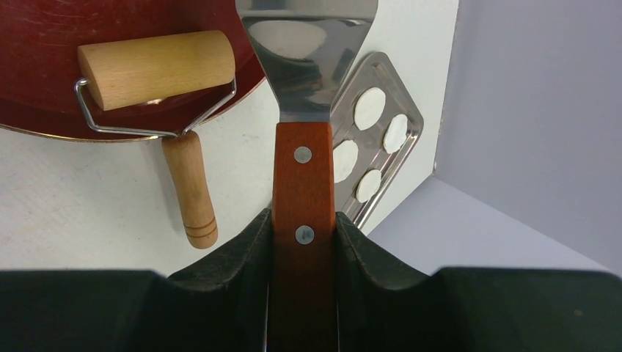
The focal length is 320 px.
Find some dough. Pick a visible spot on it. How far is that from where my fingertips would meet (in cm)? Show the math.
Where the fingertips would meet: at (302, 214), depth ≈ 14.9 cm
Dough: at (372, 100), depth ≈ 44.9 cm
Ahead = object depth − fingertip depth = 44.9 − 14.9 = 30.0 cm
Right of the fingertips ≈ 9.3 cm
Down from the fingertips ≈ -12.4 cm
Total distance = √(ahead² + right² + down²) = √(30.0² + 9.3² + (-12.4)²) = 33.8 cm
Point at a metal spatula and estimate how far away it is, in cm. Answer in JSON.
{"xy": [307, 33], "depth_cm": 11.7}
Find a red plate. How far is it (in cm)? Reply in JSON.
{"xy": [46, 26], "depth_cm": 18.8}
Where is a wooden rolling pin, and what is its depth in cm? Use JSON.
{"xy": [138, 71], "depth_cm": 20.0}
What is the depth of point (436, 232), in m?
0.695
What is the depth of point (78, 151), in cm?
23.5
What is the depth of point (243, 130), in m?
0.329
